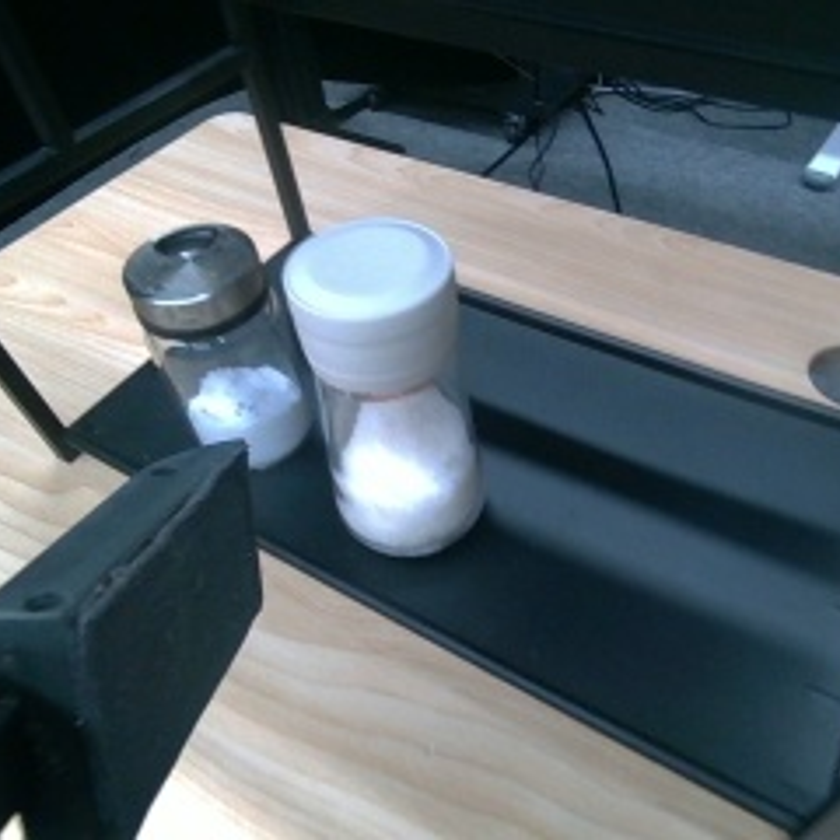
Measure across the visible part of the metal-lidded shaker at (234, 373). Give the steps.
Real size ≈ 11.3 cm
Opposite edges: (179, 228), (269, 464)
Apparent size = sqrt((269 - 179)^2 + (464 - 228)^2) = 253 px
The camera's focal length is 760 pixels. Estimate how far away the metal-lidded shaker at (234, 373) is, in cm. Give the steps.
Distance from the camera = focal length * real size / apparent size = 760 * 11.3 / 253 = 33.9 cm
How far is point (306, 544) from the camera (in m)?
0.34
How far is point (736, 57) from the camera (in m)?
0.27
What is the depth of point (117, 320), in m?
0.47
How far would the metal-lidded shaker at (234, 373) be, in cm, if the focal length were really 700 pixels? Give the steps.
Distance from the camera = focal length * real size / apparent size = 700 * 11.3 / 253 = 31.3 cm
